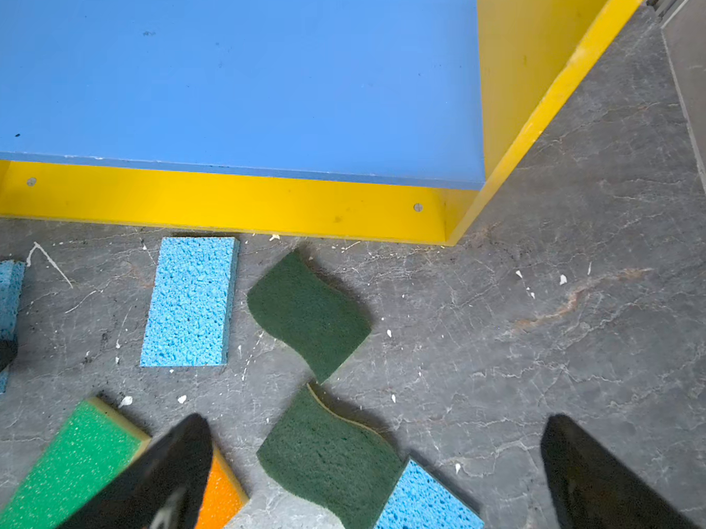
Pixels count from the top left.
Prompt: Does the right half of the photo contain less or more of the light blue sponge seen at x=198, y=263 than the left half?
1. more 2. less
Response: 2

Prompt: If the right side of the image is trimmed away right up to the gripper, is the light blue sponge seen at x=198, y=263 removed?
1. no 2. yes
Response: 1

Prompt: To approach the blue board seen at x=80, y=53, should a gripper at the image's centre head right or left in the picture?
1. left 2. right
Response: 1

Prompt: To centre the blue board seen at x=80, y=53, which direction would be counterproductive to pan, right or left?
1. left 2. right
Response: 2

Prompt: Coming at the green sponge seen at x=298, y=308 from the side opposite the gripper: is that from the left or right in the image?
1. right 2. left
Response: 2

